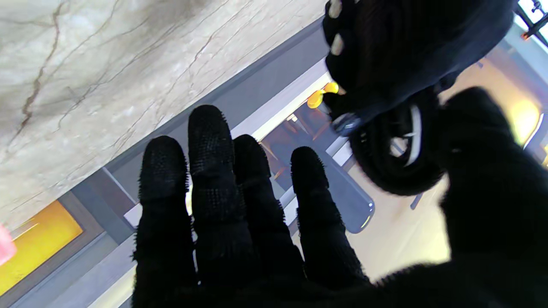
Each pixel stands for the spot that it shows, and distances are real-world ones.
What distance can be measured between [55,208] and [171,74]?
27.4cm

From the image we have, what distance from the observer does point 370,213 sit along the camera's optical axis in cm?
45.3

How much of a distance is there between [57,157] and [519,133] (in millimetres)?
1009

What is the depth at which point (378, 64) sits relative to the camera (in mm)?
134

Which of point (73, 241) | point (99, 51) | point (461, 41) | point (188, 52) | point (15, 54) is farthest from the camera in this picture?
point (73, 241)

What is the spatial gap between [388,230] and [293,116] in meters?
0.29

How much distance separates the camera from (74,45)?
167 mm

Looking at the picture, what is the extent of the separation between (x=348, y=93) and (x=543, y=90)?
1.02 metres

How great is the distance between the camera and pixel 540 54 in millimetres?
795

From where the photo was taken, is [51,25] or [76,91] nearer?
[51,25]

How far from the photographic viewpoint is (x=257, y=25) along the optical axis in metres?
0.37

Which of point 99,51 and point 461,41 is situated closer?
point 461,41

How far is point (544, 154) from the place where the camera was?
0.64 m

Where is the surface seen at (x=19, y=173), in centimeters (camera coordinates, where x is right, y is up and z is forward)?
(-26.2, -2.0, 23.5)

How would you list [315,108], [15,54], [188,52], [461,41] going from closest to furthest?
[461,41] → [15,54] → [188,52] → [315,108]

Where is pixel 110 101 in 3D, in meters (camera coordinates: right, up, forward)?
(-0.177, 0.058, 0.253)

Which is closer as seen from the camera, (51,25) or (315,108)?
(51,25)

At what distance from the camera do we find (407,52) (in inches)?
4.91

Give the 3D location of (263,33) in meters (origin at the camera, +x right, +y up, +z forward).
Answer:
(-0.018, 0.216, 0.416)

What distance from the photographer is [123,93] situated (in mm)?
258

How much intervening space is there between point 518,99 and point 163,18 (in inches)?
37.74

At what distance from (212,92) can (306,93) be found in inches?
7.82

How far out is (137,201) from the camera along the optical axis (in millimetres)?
373
